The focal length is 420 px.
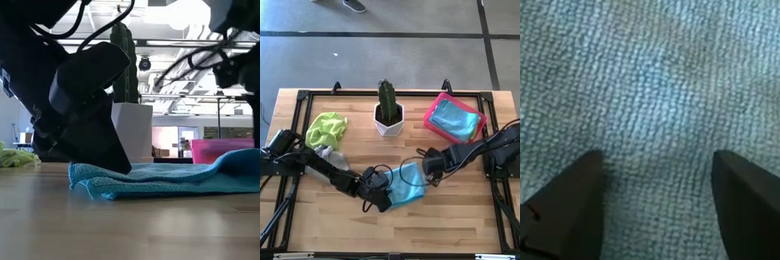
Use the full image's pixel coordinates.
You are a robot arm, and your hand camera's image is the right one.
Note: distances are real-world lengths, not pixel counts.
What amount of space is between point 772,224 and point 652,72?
6.2 cm

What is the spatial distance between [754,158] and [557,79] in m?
0.06

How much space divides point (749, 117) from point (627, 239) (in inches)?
1.99

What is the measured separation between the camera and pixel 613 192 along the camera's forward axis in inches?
4.43

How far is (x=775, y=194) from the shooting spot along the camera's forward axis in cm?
8.1

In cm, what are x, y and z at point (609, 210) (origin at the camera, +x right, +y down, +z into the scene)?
(-1.1, 2.1, 11.1)

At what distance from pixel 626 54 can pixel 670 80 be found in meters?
0.01

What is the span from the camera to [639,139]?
0.12 metres

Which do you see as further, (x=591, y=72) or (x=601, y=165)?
(x=591, y=72)

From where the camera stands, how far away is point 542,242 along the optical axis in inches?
2.40

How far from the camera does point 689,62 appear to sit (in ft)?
0.42

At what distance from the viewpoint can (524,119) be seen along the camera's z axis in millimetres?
112

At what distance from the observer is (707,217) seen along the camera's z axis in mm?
117

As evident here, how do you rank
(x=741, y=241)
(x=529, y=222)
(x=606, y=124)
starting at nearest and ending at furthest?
(x=529, y=222) → (x=741, y=241) → (x=606, y=124)

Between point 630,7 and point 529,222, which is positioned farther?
point 630,7

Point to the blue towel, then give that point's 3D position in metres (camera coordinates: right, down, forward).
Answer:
(655, 141), at (0.001, 0.003, 0.118)

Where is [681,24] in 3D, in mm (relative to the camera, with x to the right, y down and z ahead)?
(10, -33, 132)

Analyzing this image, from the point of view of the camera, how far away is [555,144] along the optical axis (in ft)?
0.37
